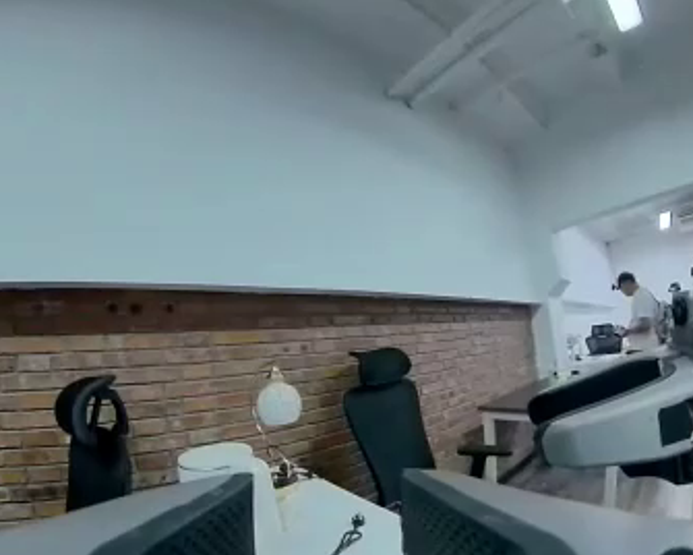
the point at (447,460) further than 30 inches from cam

Yes

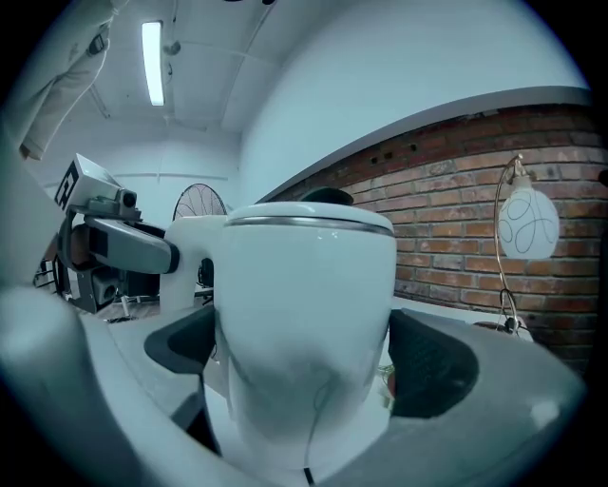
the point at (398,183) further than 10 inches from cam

Yes

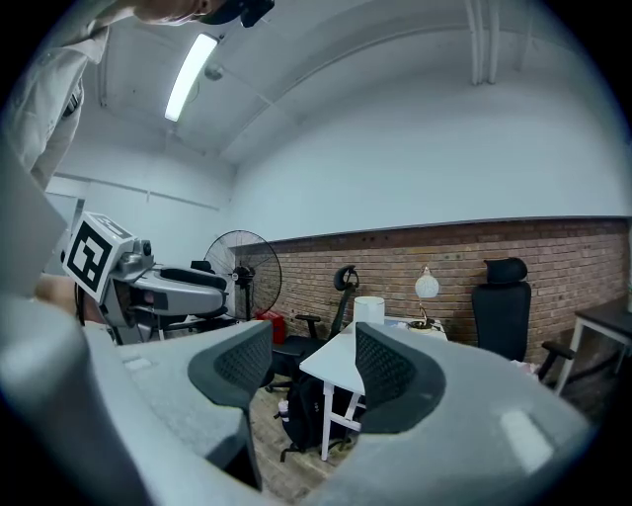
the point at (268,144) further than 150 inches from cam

No

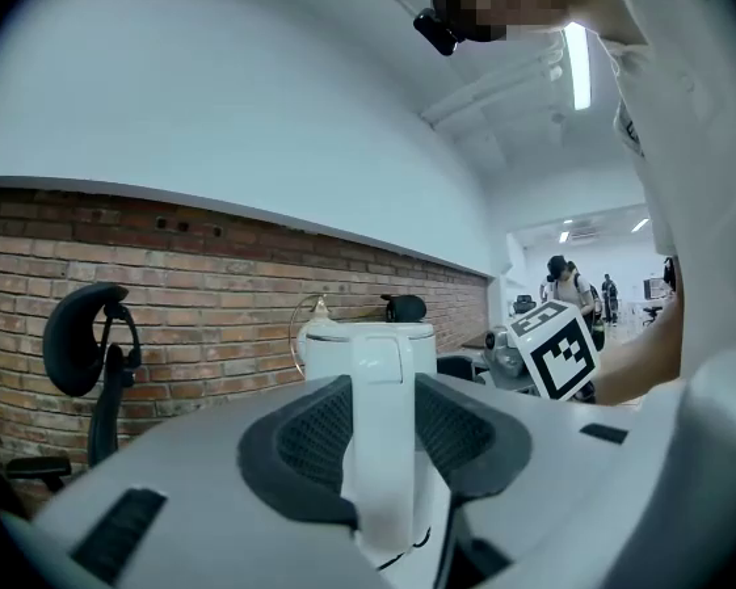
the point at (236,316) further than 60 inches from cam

No

